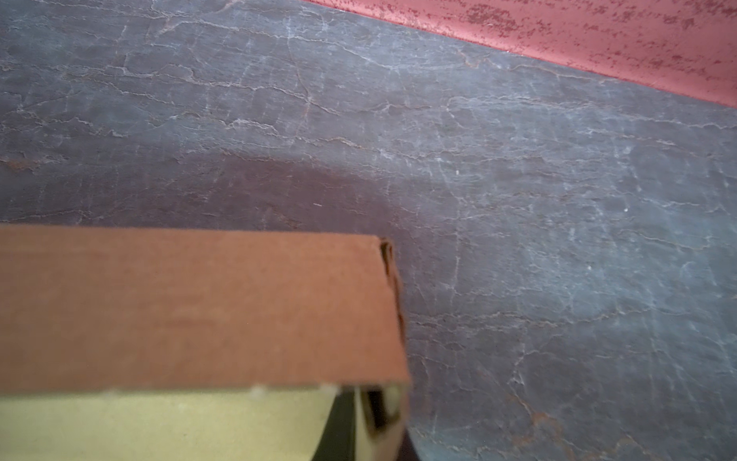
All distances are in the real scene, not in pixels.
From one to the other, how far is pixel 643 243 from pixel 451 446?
0.645ft

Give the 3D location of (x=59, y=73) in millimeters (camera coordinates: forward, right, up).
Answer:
(224, -274, 130)

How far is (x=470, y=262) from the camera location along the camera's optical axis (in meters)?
0.190

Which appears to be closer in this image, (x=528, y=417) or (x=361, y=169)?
(x=528, y=417)

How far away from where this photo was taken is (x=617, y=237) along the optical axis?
0.674ft

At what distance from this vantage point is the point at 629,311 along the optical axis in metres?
0.186

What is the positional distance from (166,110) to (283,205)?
5.30 inches

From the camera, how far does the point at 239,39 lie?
255 millimetres

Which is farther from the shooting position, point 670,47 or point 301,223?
point 670,47

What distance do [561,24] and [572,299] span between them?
0.832ft

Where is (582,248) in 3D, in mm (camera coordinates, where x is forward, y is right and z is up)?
(200, 156, -12)

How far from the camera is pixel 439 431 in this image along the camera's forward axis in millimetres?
153

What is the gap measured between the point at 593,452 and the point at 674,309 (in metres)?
0.110

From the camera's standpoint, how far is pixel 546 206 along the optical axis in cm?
21.1

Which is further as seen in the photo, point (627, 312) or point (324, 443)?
point (627, 312)

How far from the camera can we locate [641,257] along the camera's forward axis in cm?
20.1

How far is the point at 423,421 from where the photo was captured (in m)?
0.153

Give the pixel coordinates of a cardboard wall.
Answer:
(191,307)
